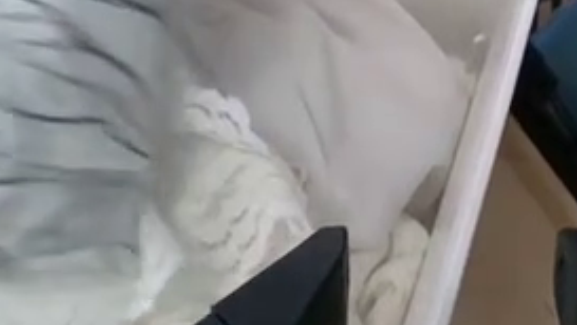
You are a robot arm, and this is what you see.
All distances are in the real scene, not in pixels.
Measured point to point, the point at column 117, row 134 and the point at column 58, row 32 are 3.9 cm apart.
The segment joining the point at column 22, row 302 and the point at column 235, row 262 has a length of 7.1 cm.
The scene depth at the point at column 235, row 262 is 25.3 cm.
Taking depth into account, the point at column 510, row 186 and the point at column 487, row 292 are 6.9 cm apart.
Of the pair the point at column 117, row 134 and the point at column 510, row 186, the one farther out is the point at column 510, row 186.
